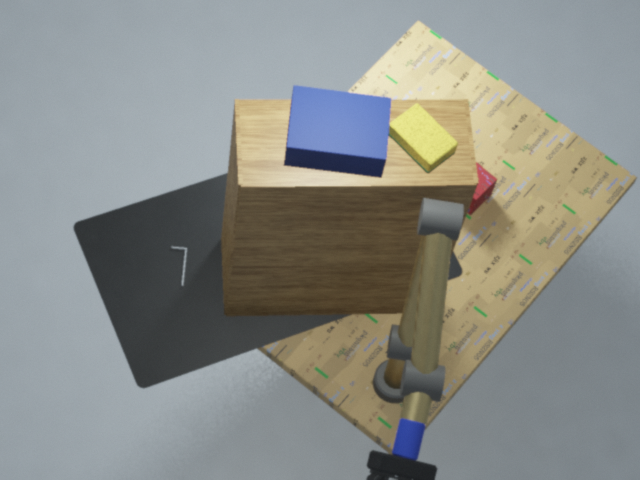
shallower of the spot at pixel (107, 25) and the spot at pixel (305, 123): The spot at pixel (305, 123).
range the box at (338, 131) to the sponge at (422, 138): 0.15 m.
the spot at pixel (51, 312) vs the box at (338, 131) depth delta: 1.21 m.
